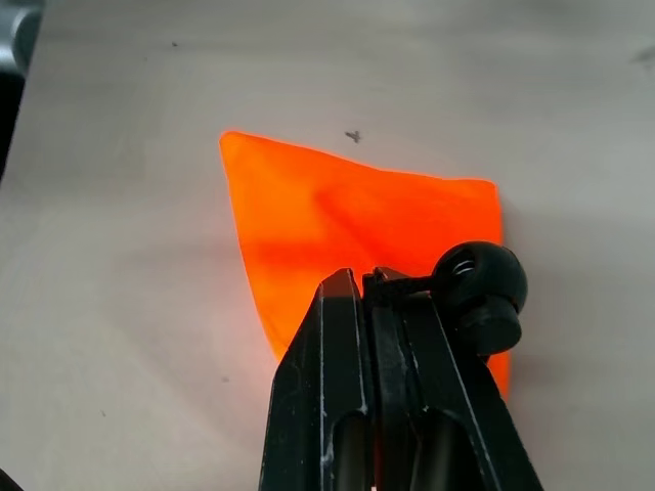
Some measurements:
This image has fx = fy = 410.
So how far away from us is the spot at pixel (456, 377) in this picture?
Close to 6.1 cm.
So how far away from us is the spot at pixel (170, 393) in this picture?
Close to 18.1 cm.
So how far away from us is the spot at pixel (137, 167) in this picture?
Close to 20.8 cm.
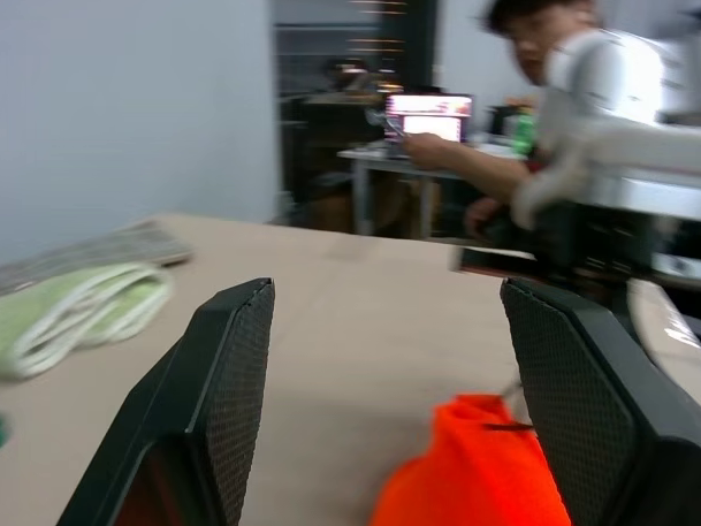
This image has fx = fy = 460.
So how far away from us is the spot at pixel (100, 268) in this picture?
Close to 47.0 cm.
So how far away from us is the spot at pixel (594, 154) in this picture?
Close to 16.3 cm.
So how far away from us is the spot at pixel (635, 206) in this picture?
Close to 15.5 cm.
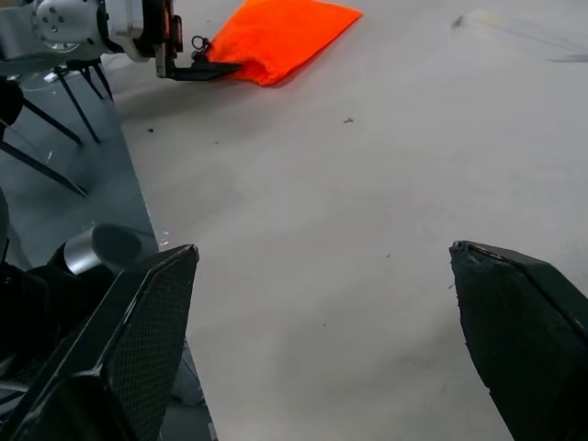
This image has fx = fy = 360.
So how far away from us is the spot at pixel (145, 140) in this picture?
Close to 34.3 cm.
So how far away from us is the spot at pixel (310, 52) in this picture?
Close to 38.1 cm.
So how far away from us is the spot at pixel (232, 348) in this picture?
Close to 18.4 cm.
